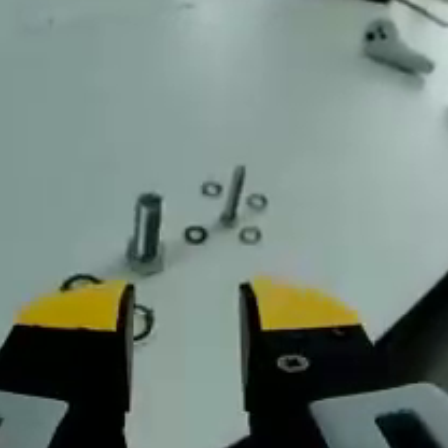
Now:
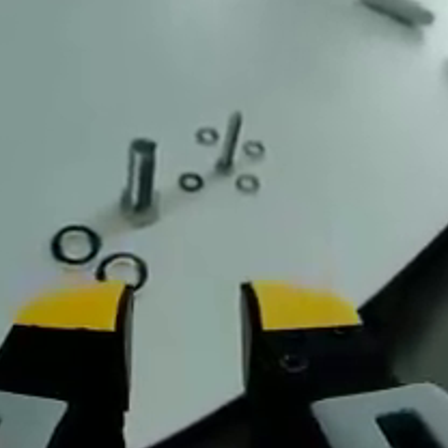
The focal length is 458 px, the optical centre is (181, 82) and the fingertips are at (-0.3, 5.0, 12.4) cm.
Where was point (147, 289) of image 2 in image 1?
[154, 336]
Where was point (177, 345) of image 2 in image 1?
[183, 388]
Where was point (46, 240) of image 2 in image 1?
[53, 287]
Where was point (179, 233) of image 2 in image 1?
[185, 283]
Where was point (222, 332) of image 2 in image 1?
[225, 369]
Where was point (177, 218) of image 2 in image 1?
[182, 269]
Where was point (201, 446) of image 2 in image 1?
out of view
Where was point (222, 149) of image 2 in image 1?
[226, 203]
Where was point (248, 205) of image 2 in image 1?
[252, 255]
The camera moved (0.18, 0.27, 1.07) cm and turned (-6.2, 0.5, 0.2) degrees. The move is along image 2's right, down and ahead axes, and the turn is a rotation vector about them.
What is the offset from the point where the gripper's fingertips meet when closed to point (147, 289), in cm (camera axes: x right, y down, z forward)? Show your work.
In image 1: (154, 336)
Lens distortion: too large to triangulate
Depth ≈ 28.2 cm
Right of the camera ≈ -2.2 cm
Down from the camera ≈ 13.8 cm
Offset = (right, down, depth) − fingertips = (-2.2, 13.8, 28.2) − (-0.3, 5.0, 12.4) = (-1.9, 8.8, 15.8) cm
Would the fingertips close on that exact spot? no
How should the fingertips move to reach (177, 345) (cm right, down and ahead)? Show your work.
In image 1: (183, 388)
Lens distortion: too large to triangulate
Depth ≈ 25.1 cm
Right of the camera ≈ -0.2 cm
Down from the camera ≈ 16.4 cm
Offset = (right, down, depth) − fingertips = (-0.2, 16.4, 25.1) − (-0.3, 5.0, 12.4) = (0.1, 11.4, 12.7) cm
Would the fingertips close on that exact spot? no
